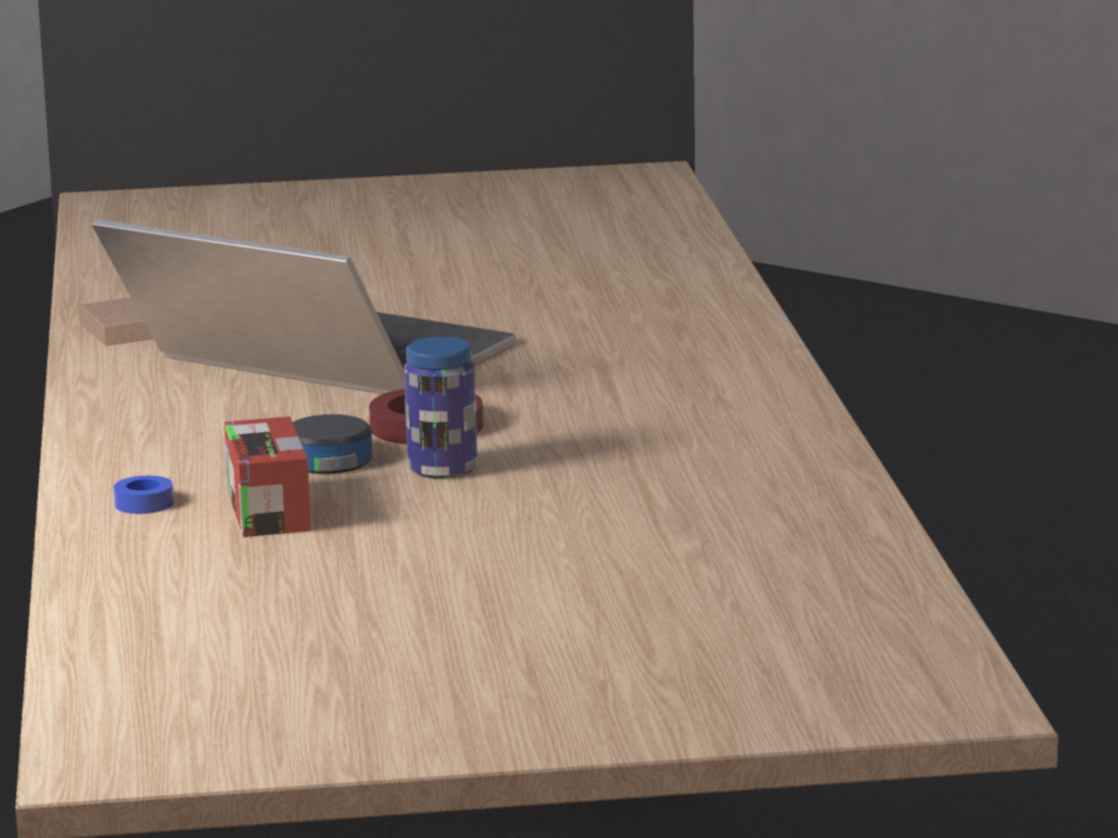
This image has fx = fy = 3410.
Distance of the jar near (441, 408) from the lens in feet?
10.5 feet

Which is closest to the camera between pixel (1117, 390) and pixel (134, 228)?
pixel (134, 228)

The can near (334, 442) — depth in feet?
10.6 feet

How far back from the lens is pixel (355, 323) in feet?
11.2 feet

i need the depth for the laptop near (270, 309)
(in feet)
11.3 feet

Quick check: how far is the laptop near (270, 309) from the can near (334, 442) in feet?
0.9 feet

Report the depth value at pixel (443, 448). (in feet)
10.5 feet

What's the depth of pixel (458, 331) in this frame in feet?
12.0 feet

